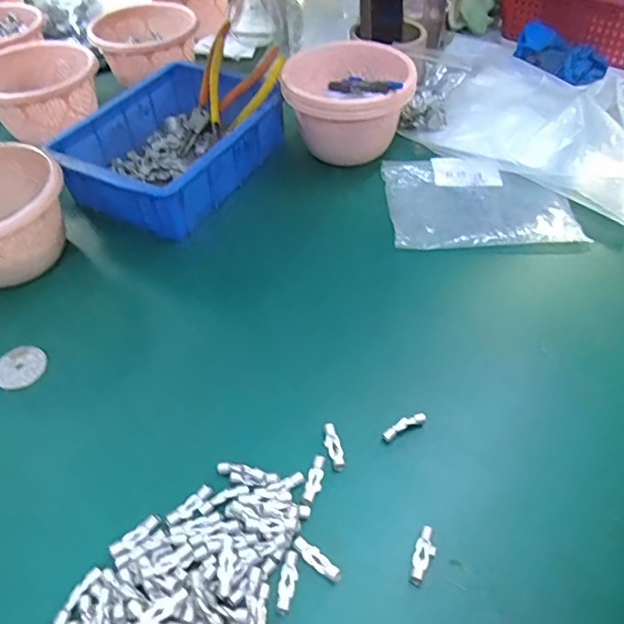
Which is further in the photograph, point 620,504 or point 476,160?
point 476,160

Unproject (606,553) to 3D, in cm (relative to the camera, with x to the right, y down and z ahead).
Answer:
(19.3, 15.8, 32.9)

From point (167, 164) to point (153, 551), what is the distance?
1.467ft

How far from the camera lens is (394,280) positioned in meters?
0.49

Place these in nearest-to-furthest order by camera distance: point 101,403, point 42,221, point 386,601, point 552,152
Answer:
point 386,601 → point 101,403 → point 42,221 → point 552,152

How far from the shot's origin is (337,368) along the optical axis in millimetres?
427

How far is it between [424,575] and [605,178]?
1.529 ft

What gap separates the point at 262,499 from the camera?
0.35m

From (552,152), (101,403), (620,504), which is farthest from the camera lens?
(552,152)

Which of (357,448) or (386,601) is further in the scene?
(357,448)

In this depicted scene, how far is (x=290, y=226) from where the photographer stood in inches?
22.37

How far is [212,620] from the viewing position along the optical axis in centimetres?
29.6

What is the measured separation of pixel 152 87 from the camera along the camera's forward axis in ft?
2.07

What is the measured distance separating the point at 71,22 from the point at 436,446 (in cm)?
90.8

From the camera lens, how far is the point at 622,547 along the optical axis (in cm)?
33.2

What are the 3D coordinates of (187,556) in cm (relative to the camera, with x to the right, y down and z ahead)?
(-8.0, 15.8, 32.4)

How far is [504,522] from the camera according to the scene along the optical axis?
345 millimetres

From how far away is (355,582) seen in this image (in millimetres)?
317

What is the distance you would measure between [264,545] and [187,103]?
579 millimetres

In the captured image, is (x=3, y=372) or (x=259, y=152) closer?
(x=3, y=372)

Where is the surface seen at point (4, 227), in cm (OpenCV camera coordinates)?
(-27.2, -7.5, 44.4)

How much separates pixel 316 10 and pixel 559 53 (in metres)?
0.37

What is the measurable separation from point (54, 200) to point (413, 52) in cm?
45.5
